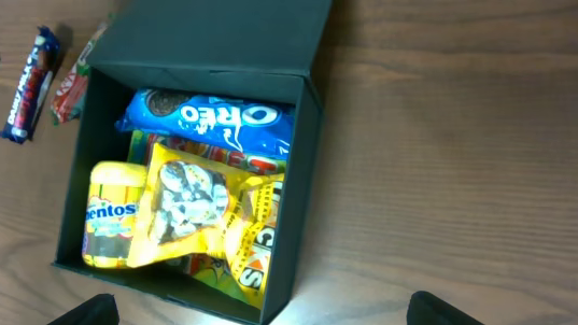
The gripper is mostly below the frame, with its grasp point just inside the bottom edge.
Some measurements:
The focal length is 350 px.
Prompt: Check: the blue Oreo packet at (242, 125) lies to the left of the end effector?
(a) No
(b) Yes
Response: b

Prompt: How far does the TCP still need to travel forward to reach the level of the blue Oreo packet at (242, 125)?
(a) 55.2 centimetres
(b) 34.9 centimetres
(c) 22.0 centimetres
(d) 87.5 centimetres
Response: c

